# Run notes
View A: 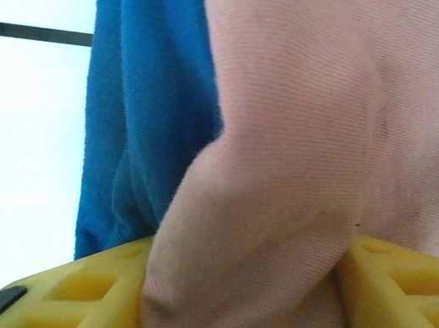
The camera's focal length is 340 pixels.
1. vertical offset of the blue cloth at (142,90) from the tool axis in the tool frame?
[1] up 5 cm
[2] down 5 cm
1
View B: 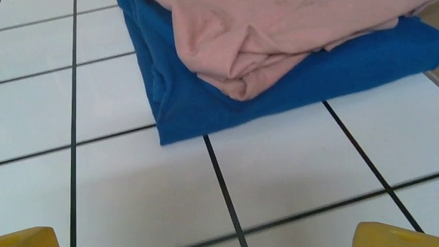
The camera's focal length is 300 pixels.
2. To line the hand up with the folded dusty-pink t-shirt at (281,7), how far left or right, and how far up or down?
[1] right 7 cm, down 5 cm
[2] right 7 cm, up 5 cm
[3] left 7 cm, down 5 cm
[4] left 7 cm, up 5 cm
2
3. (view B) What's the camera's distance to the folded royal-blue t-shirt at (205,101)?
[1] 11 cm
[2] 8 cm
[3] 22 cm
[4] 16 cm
3
